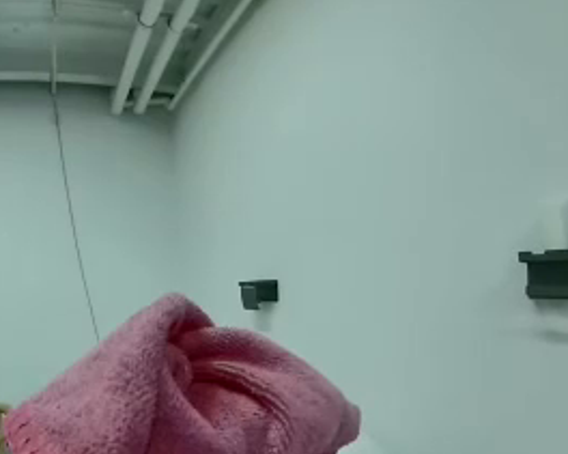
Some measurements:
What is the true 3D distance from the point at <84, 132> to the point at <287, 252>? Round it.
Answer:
185 centimetres
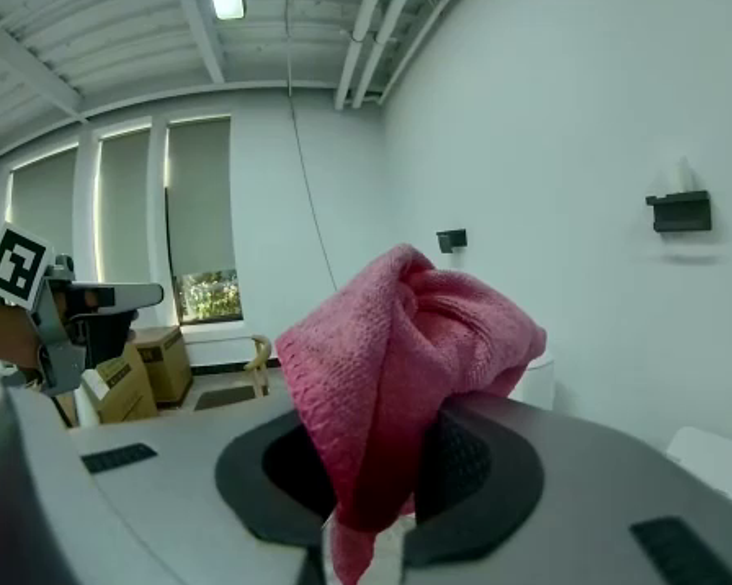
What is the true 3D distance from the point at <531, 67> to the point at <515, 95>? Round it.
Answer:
14 centimetres
